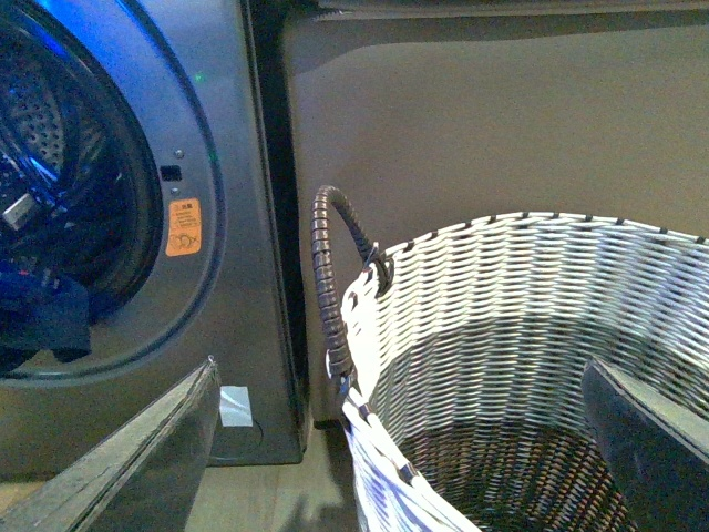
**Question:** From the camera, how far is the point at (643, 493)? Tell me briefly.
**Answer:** The point at (643, 493) sits 78 millimeters from the camera.

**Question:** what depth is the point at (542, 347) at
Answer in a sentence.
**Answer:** From the viewpoint of this photo, the point at (542, 347) is 481 millimeters away.

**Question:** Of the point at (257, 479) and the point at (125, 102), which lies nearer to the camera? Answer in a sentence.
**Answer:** The nearer to the camera, of the point at (257, 479) and the point at (125, 102), is the point at (125, 102).

